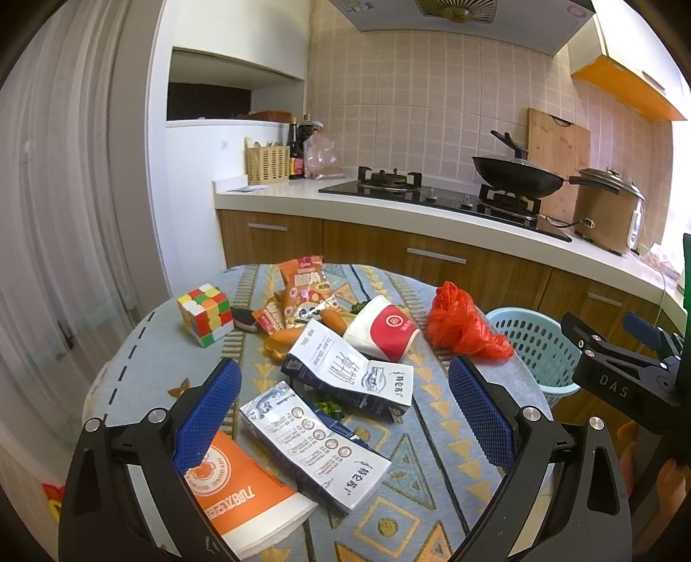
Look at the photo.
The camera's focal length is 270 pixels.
Estimate how far from the lens the crumpled red plastic bag is.
=> 0.313 metres
Locate an orange snack packet with one point.
=> <305, 285>
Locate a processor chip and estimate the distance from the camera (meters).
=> processor chip not visible
What's the camera's distance to the patterned cloth near <432, 432>?
=> 0.234 metres
Estimate the camera's range to the orange paper cup near <242, 497>.
=> 0.130 metres
